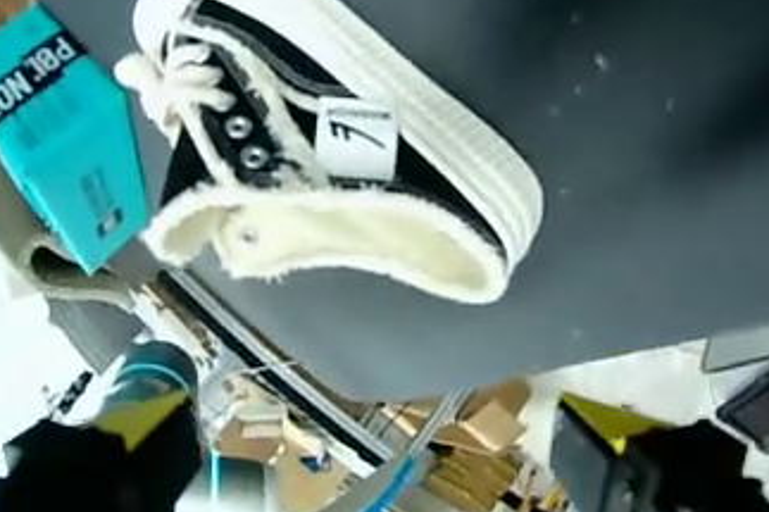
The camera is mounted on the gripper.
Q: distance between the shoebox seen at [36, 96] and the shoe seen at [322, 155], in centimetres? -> Approximately 44.1 centimetres.
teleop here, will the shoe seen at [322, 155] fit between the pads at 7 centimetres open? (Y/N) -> N
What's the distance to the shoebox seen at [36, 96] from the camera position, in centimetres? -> 45.5 centimetres, roughly.
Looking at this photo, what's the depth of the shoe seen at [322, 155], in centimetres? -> Somewhere near 20.6 centimetres.
